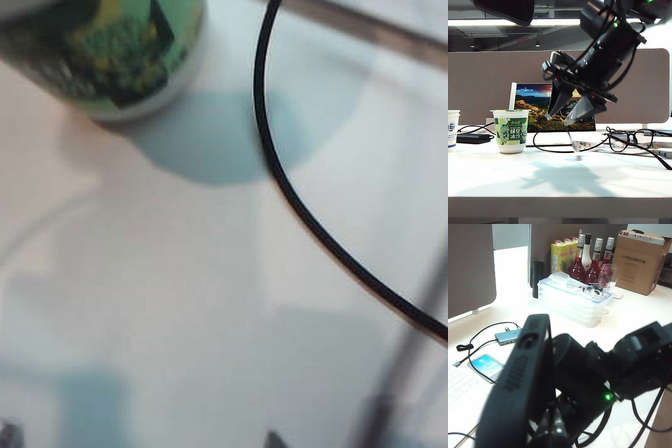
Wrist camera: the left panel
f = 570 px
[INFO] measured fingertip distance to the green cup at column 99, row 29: 0.095 m
